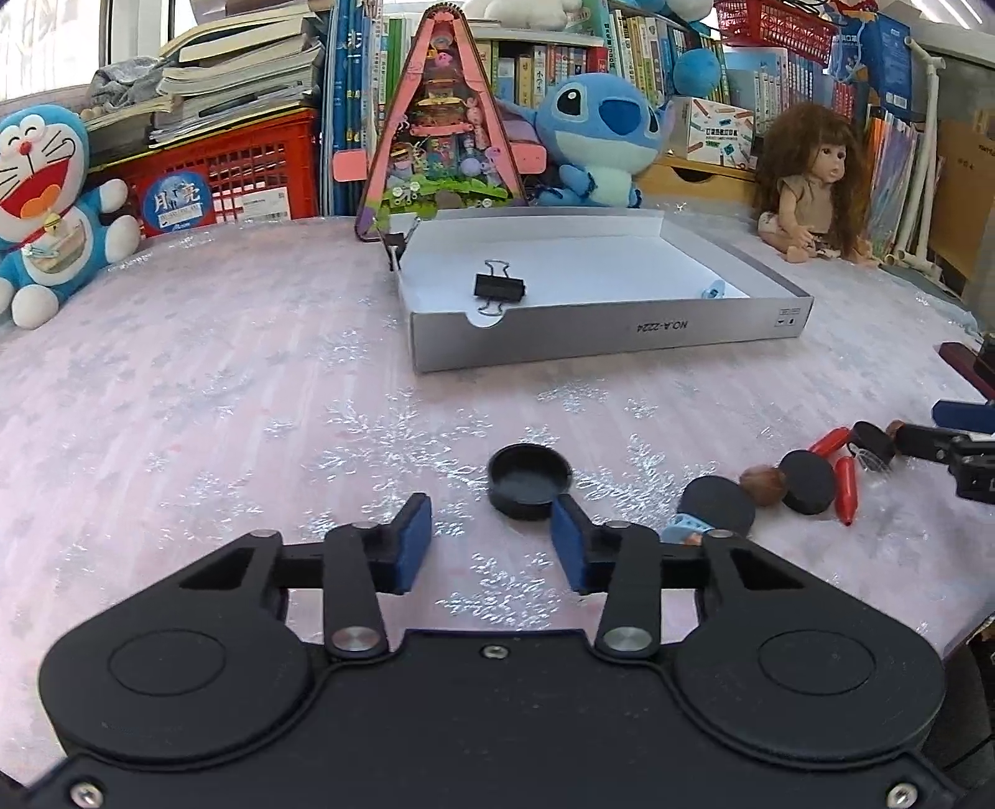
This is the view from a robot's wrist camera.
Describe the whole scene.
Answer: A gripper is held over a table covered with a pale pink cloth with silvery snowflake patterns, where a black round cap sits near its fingers and more small items lie to the right. A shallow grey box with a white inside stands further back, holding a black binder clip. Behind it are plush toys, a long-haired doll, red baskets and rows of books.
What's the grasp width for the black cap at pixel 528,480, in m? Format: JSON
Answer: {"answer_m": 0.03}
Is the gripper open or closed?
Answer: It is open.
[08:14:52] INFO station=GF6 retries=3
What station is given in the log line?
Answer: GF6
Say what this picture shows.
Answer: A black gripper with blue fingertips reaches over a table with a shallow box, black round caps and other small items on it, with toys and books behind.
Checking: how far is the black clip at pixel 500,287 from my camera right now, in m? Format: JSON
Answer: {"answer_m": 0.31}
